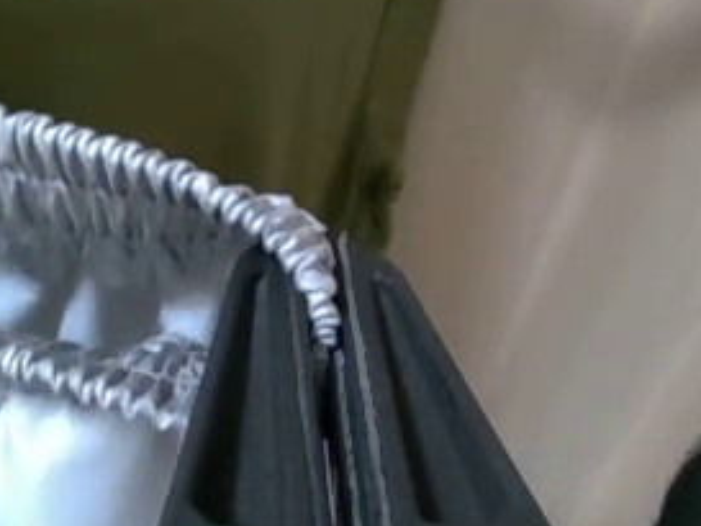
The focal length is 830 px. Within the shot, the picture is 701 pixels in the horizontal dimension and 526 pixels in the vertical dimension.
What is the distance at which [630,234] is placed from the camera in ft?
1.649

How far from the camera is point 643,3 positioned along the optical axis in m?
0.440

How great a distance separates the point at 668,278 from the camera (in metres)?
0.508

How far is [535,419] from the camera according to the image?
60.6 cm

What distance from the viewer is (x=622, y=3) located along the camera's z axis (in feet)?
1.453

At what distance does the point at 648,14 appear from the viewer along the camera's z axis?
441 millimetres

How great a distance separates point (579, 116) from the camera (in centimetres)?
48.0
